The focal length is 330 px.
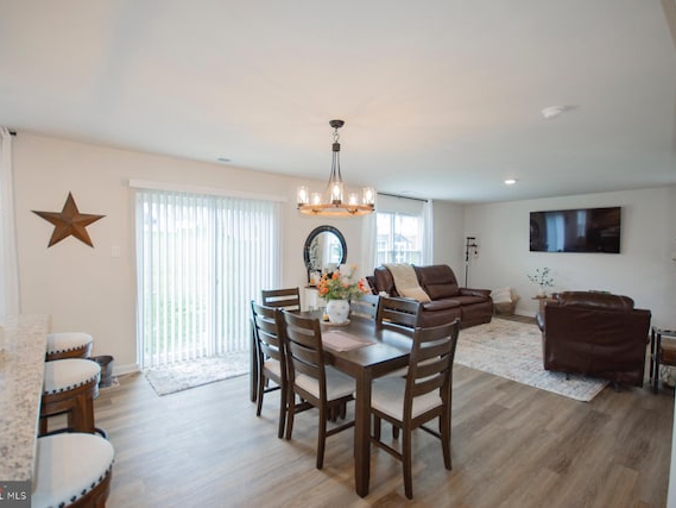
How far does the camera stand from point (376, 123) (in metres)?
2.73

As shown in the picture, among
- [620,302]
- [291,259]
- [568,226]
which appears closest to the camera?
[620,302]

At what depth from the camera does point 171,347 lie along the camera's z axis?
12.9 ft

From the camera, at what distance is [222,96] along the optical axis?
7.38ft

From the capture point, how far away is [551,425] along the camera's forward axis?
2.78m

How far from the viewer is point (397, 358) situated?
2.11 metres

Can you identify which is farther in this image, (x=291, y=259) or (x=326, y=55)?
(x=291, y=259)

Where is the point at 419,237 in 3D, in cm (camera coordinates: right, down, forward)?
(174, -36, 720)

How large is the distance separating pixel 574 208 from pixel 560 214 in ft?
0.79

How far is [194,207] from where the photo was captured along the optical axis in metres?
4.02

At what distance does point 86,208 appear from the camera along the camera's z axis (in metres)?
3.34

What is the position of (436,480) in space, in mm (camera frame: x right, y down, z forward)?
(612, 1408, 2108)

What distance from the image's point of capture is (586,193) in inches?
247

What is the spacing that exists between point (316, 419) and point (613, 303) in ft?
10.1

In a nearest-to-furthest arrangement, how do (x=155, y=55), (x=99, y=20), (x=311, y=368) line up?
(x=99, y=20) < (x=155, y=55) < (x=311, y=368)

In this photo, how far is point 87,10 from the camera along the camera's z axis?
1413mm

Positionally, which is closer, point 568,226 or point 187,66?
point 187,66

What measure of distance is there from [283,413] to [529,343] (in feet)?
13.5

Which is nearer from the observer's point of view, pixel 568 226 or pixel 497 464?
pixel 497 464

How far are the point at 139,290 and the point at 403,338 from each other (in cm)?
293

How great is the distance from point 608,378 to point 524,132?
104 inches

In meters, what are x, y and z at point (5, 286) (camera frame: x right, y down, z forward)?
(-2.95, 0.28, 2.89)

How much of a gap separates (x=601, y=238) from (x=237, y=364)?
6.51 metres
